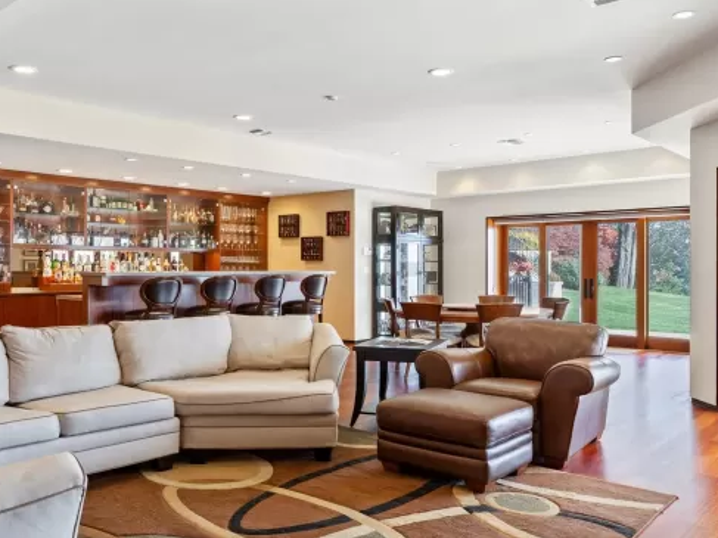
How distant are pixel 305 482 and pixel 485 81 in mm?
3678

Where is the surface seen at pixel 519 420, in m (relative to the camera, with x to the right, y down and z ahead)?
(0.89, 0.84, 3.74)

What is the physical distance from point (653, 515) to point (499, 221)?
832 cm

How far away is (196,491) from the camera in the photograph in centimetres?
355

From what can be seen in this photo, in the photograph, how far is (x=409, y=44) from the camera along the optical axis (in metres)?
4.79

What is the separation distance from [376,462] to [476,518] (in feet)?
3.28

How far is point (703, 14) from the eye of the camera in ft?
13.9

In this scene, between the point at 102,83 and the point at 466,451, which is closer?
the point at 466,451

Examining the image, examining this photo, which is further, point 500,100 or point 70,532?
point 500,100

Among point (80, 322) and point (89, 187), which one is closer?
point (80, 322)

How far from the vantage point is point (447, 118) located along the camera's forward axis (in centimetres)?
715

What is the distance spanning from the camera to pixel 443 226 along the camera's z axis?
1186cm

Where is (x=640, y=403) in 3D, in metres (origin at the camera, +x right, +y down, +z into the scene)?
(2.50, 1.19, 5.99)

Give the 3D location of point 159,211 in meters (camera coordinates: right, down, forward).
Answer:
(-3.08, -0.89, 10.52)

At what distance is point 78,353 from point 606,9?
3.83 metres

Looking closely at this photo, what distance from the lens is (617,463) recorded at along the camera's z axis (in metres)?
4.15

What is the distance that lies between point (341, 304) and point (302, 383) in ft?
21.0

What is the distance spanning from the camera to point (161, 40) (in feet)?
15.4

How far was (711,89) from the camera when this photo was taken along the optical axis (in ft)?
16.1

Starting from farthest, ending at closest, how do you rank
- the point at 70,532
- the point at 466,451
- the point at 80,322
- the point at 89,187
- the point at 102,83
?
1. the point at 89,187
2. the point at 80,322
3. the point at 102,83
4. the point at 466,451
5. the point at 70,532

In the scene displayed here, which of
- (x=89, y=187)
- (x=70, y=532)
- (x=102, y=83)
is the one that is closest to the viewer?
(x=70, y=532)

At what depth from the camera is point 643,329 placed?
32.8 feet

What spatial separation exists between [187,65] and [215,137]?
8.49 ft
